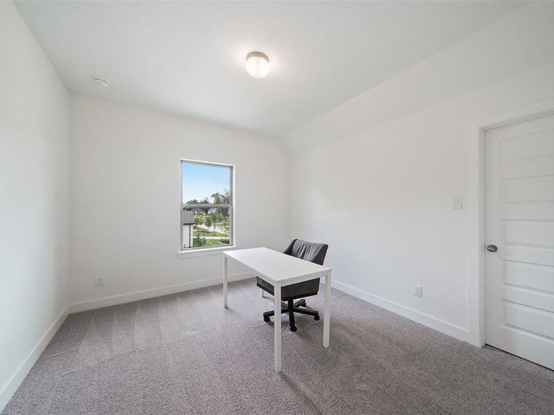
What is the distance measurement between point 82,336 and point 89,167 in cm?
196

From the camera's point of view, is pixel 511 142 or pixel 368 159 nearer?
pixel 511 142

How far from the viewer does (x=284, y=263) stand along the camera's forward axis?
2.35 meters

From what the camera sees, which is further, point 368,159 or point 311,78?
point 368,159

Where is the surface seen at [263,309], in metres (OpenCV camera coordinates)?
(-0.16, 1.31, 2.92)

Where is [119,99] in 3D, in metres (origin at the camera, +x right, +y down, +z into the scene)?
(-2.02, -1.39, 3.06)

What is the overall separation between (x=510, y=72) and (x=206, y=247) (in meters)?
4.18

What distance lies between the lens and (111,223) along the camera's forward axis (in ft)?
10.3

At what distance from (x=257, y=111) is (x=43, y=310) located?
318 cm

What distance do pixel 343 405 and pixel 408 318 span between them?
157cm

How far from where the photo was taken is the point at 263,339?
2255 millimetres

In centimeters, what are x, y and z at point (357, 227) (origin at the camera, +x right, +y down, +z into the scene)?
(121, 30, 329)

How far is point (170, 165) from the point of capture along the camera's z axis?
3519 millimetres

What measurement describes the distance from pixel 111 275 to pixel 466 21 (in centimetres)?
451

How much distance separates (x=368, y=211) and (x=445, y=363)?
1815 millimetres

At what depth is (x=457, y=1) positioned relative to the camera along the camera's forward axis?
1.45m

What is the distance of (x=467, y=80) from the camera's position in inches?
79.1

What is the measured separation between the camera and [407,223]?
2659 mm

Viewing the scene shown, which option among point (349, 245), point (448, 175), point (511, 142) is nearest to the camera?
point (511, 142)

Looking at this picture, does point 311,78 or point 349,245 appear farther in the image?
point 349,245

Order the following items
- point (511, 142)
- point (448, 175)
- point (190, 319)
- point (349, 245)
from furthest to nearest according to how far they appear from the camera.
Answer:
point (349, 245) > point (190, 319) > point (448, 175) > point (511, 142)

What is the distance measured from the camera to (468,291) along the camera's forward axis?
6.87 feet

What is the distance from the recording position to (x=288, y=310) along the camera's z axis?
2.58 meters
